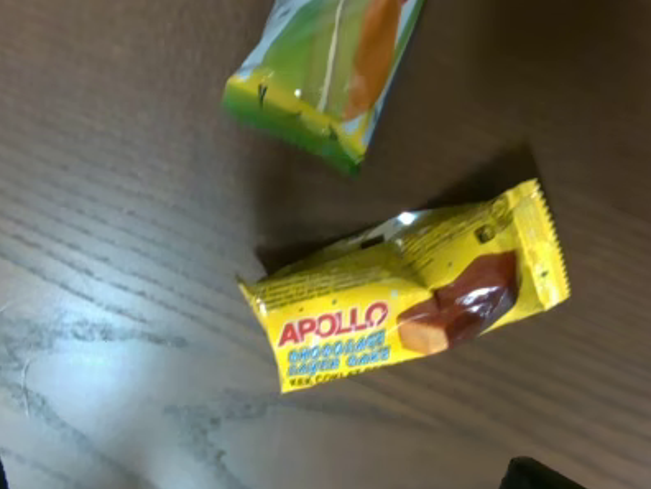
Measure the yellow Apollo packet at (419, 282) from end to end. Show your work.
Real span ≈ 10.6 cm
Edges: (270, 342), (553, 230)
Apparent span = √((553 - 270)² + (342 - 230)²) = 304 px
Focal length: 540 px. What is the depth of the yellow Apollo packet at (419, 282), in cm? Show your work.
Depth = focal length × real span / apparent span = 540 × 10.6 / 304 = 18.8 cm
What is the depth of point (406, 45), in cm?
17.7
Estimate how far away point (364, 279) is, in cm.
18.4
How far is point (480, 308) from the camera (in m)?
0.186
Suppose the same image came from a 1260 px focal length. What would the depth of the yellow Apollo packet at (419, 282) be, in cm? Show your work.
Depth = focal length × real span / apparent span = 1260 × 10.6 / 304 = 43.9 cm
